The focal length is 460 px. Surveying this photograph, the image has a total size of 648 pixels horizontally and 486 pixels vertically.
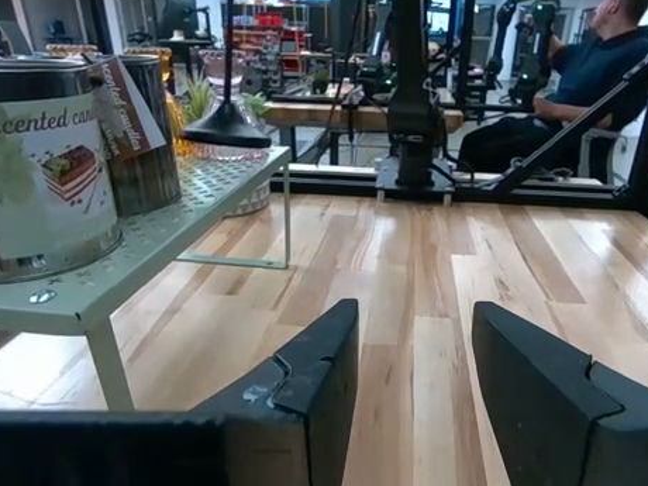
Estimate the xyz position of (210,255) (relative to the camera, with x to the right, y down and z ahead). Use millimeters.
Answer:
(-133, 15, 564)

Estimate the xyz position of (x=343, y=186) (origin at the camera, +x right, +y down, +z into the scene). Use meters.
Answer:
(0.034, -0.094, 0.770)

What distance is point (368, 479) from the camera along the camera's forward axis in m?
0.269

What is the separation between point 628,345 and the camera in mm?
371

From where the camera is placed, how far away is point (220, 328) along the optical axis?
16.66 inches

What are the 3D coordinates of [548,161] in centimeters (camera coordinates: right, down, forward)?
(35.5, -13.0, 68.6)

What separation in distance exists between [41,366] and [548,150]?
685 millimetres

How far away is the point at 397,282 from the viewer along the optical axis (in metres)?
0.491

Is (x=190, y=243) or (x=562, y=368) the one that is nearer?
(x=562, y=368)

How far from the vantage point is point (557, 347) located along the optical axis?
75 millimetres

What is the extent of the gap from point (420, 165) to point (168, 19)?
355.4 centimetres

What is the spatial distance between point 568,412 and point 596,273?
0.520 m

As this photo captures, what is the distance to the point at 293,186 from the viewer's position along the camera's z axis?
78.5 centimetres

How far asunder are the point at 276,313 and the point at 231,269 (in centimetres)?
10.9

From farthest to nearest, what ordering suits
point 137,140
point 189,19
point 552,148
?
point 189,19
point 552,148
point 137,140

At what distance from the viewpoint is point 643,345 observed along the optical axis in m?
0.370

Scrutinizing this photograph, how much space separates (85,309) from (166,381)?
0.180 m

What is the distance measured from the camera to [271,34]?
3514 mm

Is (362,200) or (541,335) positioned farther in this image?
(362,200)

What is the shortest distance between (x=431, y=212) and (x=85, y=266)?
0.538 meters

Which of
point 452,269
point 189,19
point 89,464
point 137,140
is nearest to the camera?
point 89,464

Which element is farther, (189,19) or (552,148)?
(189,19)

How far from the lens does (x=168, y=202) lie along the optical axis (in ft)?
1.048
